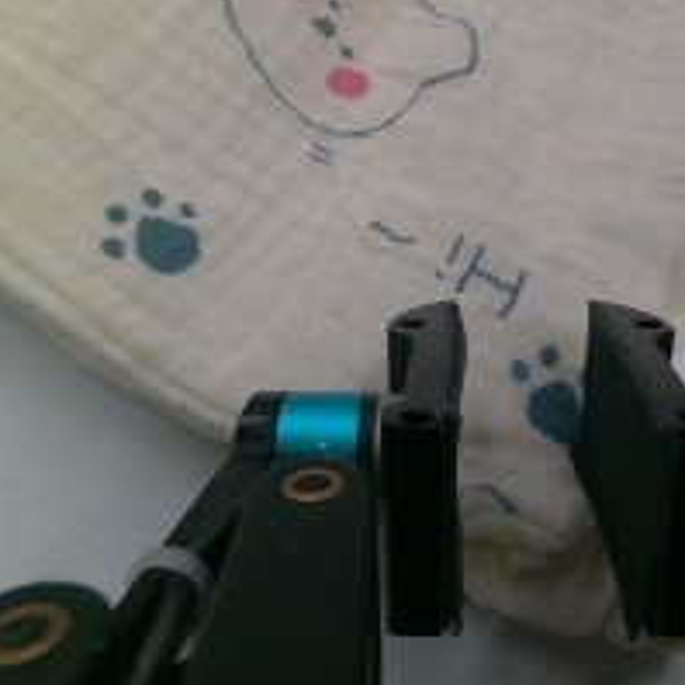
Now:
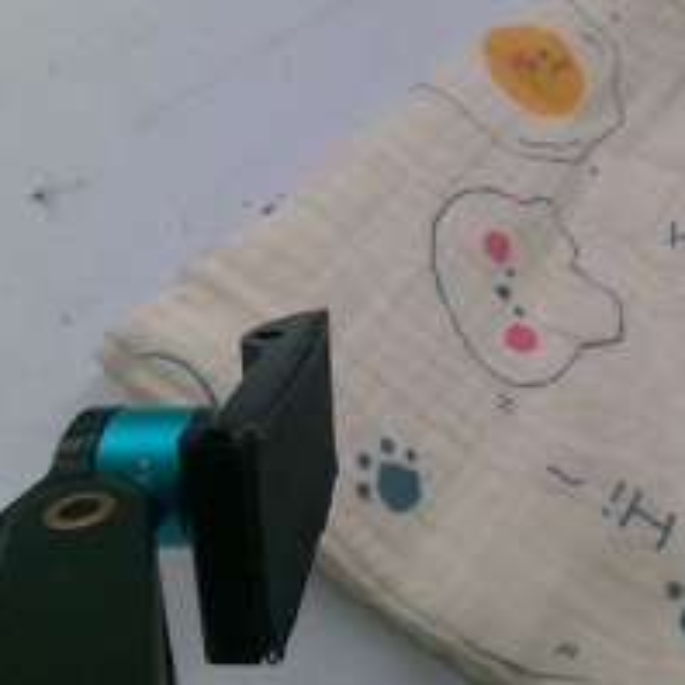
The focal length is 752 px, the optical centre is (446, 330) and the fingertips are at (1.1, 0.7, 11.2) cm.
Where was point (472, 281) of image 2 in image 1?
[278, 10]
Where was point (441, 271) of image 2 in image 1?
out of view
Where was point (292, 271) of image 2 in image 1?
out of view
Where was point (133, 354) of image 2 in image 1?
out of view
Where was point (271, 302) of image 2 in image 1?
out of view
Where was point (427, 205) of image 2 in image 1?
out of view
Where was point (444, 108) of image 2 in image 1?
out of view
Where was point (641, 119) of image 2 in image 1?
out of view
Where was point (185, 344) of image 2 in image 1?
out of view
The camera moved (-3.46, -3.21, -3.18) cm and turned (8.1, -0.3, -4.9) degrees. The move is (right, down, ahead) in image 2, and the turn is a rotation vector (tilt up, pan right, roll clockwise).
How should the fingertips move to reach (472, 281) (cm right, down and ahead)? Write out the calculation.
Same point in image 1: (278, 10)
Lens distortion: small
With the camera's turn undone = (278, 10) rotated by (-8.1, 0.3, 4.9) degrees = (312, 117)
Shift in y = 117 - 281 = -164 px
Pixels from centre = 117 - 330 = -213 px
Depth = (focal length · move down - pixels from centre · move ahead) / shift = (752 · (-3.21) - (-213) · (-3.18)) / (-164) = (-2413.92 - 677.34) / (-164) = -3091.26 / (-164) = 18.8 cm
Right of the camera = (x - centre x) · depth / focal length = (472 - 446) · 18.8 / 752 = 0.7 cm
Down from the camera = (y - centre y) · depth / focal length = (281 - 330) · 18.8 / 752 = -1.2 cm
From the fingertips = (right, down, depth) - fingertips = (0.7, -1.2, 18.8) - (1.1, 0.7, 11.2) = (-0.4, -1.9, 7.6) cm
If I closed now, would that point be between the fingertips? no
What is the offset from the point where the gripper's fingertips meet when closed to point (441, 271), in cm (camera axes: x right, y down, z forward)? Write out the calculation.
Same point in image 1: out of view, so can't triangulate
Estimated depth ≈ 18.6 cm
Right of the camera = (x - centre x) · depth / focal length = (441 - 446) · 18.6 / 752 = -0.1 cm
Down from the camera = (y - centre y) · depth / focal length = (271 - 330) · 18.6 / 752 = -1.5 cm
From the fingertips = (right, down, depth) - fingertips = (-0.1, -1.5, 18.6) - (1.1, 0.7, 11.2) = (-1.2, -2.2, 7.4) cm
If I closed now, would that point be between the fingertips? no
